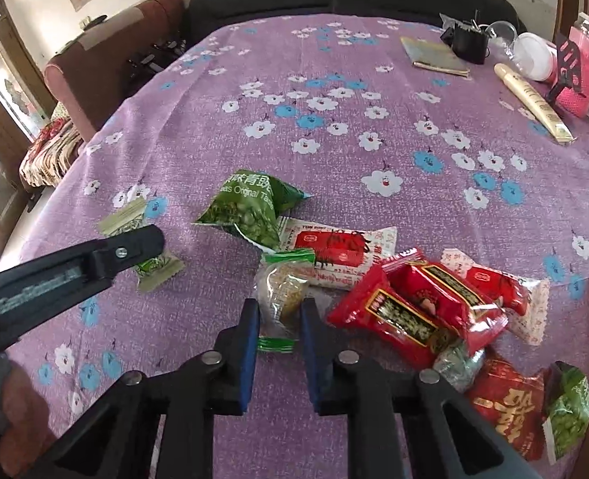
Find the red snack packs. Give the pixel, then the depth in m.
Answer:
(418,303), 0.110 m

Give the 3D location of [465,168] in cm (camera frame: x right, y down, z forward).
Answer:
(13.0, -5.3, 16.5)

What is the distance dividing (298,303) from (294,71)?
26.9 centimetres

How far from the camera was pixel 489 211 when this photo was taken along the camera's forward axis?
145 millimetres

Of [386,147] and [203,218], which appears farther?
[386,147]

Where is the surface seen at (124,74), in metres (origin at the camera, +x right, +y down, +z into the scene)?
(-0.790, -0.782, 0.872)

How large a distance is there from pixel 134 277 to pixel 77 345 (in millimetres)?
74

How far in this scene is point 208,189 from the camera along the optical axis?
18.5 centimetres

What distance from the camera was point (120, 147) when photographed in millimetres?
233

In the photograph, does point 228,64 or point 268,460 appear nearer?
point 268,460

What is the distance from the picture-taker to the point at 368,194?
0.164m

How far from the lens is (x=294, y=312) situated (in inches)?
4.53

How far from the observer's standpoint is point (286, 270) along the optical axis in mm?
122

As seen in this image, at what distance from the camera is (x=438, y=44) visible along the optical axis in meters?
0.285

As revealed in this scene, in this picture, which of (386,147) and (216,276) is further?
(386,147)

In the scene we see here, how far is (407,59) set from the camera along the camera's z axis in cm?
26.3

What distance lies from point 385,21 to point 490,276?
1.635ft

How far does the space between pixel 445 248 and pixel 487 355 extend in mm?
68
